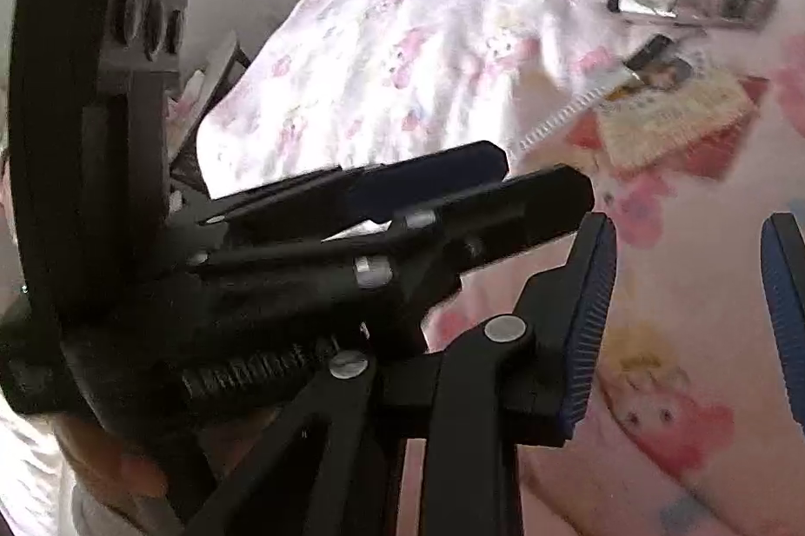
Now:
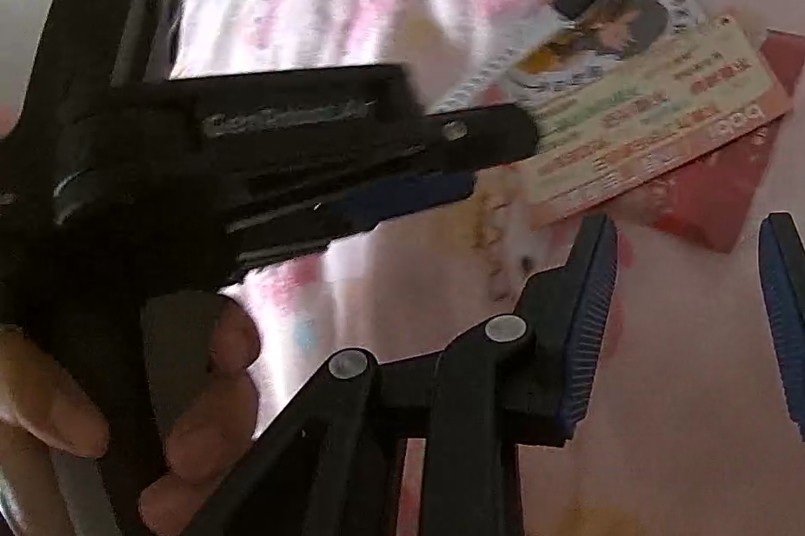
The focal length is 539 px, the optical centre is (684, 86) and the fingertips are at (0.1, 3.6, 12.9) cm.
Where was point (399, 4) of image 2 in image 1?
[520, 62]
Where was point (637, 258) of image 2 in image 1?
[669, 187]
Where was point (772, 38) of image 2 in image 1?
[748, 79]
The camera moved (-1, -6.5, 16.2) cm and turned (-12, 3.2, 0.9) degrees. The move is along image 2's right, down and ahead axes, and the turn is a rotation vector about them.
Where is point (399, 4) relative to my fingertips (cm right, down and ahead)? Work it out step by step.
In image 1: (520, 62)
Lens distortion: too large to triangulate
Estimated depth ~ 26.0 cm
Right of the camera ~ -15.4 cm
Down from the camera ~ -4.4 cm
Offset = (right, down, depth) - fingertips = (-15.4, -4.4, 26.0) - (0.1, 3.6, 12.9) = (-15.5, -8.0, 13.1) cm
Would closing now pinch that exact spot? no
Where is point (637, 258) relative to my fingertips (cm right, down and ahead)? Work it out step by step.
In image 1: (669, 187)
Lens distortion: small
With the camera's turn undone = (669, 187) rotated by (12, -3.2, -0.9) degrees = (640, 74)
Disparity in y = 74 - 258 = -184 px
Pixels from centre = 74 - 86 = -12 px
Depth = (focal length * move down - pixels from centre * move ahead) / disparity = (539 * (-6.5) - (-12) * 16.2) / (-184) = (-3503.5 - (-194.4)) / (-184) = -3309.1 / (-184) = 18.0 cm
Right of the camera ~ -1.6 cm
Down from the camera ~ 6.0 cm
Offset = (right, down, depth) - fingertips = (-1.6, 6.0, 18.0) - (0.1, 3.6, 12.9) = (-1.7, 2.4, 5.1) cm
Would closing now pinch that exact spot? no
